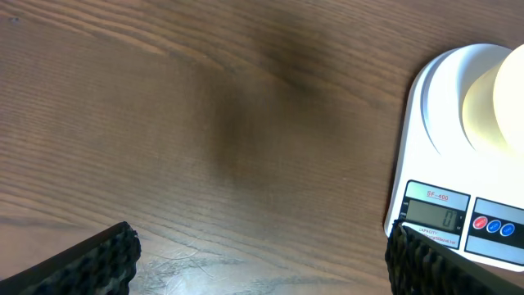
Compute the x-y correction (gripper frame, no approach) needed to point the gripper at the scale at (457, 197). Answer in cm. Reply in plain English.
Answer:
The gripper should go 19.1 centimetres to the right and 8.6 centimetres down.
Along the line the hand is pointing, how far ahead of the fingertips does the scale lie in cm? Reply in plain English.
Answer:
That'd be 14.2 centimetres.
